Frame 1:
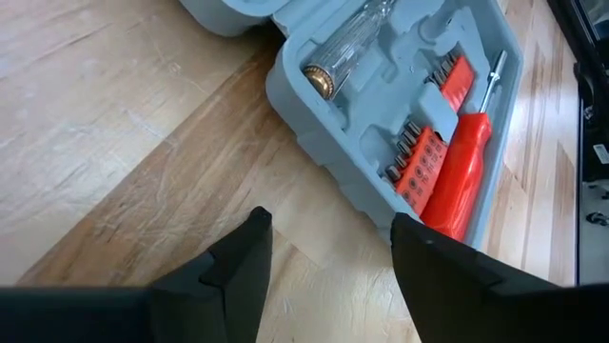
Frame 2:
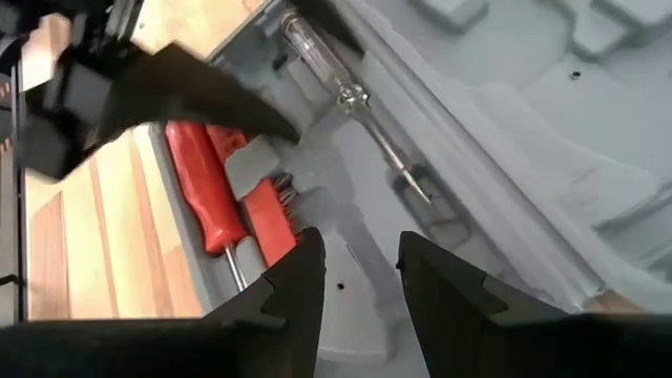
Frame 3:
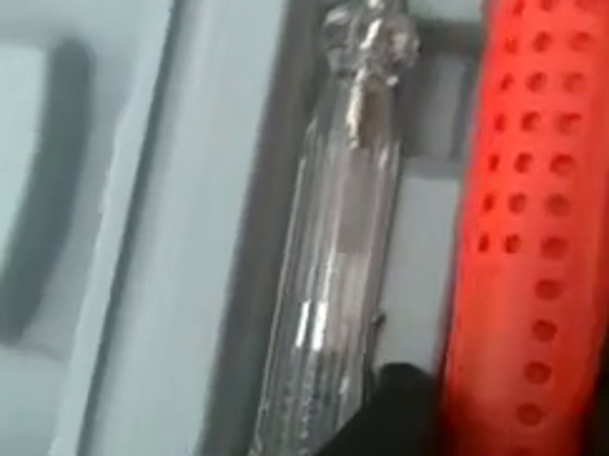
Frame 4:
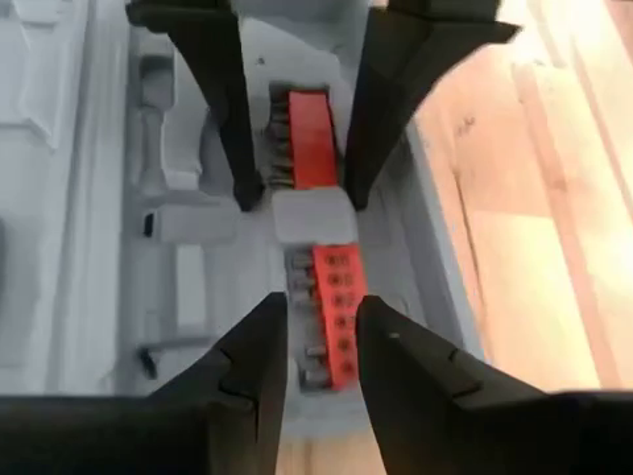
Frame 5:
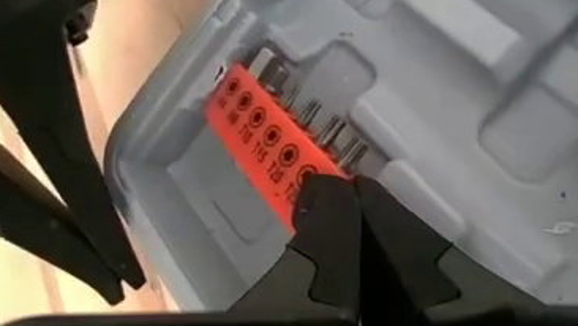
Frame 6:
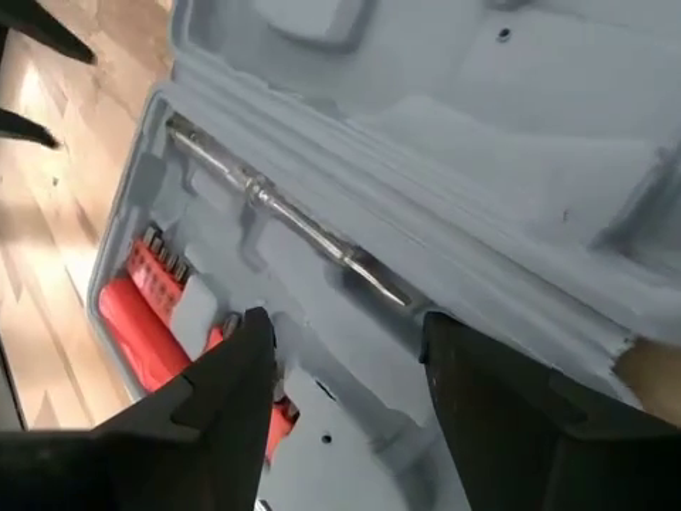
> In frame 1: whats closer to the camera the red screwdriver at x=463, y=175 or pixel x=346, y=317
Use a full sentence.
Comparing the red screwdriver at x=463, y=175 and pixel x=346, y=317, the smaller distance from the camera belongs to pixel x=346, y=317.
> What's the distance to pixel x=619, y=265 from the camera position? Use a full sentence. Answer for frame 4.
Pixel x=619, y=265 appears at a camera distance of 20.4 cm.
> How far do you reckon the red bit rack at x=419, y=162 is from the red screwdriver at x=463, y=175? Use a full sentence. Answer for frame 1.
The vector from the red bit rack at x=419, y=162 to the red screwdriver at x=463, y=175 has a length of 2.8 cm.
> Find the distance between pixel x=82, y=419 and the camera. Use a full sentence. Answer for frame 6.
The z-distance from the camera to pixel x=82, y=419 is 27.4 cm.
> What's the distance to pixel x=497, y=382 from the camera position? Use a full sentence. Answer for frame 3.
Pixel x=497, y=382 appears at a camera distance of 8.2 cm.
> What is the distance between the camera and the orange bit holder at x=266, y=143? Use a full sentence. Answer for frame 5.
The distance between the lens and the orange bit holder at x=266, y=143 is 13.0 cm.
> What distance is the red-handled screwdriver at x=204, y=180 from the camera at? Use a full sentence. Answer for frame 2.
The range from the camera to the red-handled screwdriver at x=204, y=180 is 16.8 cm.
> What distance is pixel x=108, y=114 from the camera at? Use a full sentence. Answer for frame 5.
Relative to the camera, pixel x=108, y=114 sits at a depth of 17.8 cm.
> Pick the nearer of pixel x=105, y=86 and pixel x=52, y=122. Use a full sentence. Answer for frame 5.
The nearer to the camera, of pixel x=105, y=86 and pixel x=52, y=122, is pixel x=52, y=122.
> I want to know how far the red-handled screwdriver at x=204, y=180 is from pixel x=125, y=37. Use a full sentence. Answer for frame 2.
Between the red-handled screwdriver at x=204, y=180 and pixel x=125, y=37, the distance is 6.8 cm.
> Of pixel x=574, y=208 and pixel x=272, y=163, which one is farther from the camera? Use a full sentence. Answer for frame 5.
In terms of distance to the camera, between pixel x=272, y=163 and pixel x=574, y=208 the larger belongs to pixel x=272, y=163.
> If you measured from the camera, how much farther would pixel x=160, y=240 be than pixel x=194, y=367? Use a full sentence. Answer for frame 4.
The distance from the camera to pixel x=160, y=240 exceeds that to pixel x=194, y=367 by 9.4 cm.
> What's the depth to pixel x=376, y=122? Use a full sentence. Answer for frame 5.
From the lens, pixel x=376, y=122 is about 12.3 cm away.
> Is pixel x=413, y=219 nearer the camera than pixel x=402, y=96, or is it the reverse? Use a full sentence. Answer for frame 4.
Comparing pixel x=413, y=219 with pixel x=402, y=96, the nearer to the camera is pixel x=402, y=96.
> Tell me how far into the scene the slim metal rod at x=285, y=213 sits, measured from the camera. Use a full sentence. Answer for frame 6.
As far as I can tell, the slim metal rod at x=285, y=213 is 14.1 cm from the camera.
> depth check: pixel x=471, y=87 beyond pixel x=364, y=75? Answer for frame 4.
yes
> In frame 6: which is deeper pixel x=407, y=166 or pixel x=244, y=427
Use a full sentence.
Ranking pixel x=407, y=166 and pixel x=244, y=427 by depth, the farther comes out as pixel x=407, y=166.
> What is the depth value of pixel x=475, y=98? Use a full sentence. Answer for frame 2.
The distance between the lens and pixel x=475, y=98 is 13.0 cm.
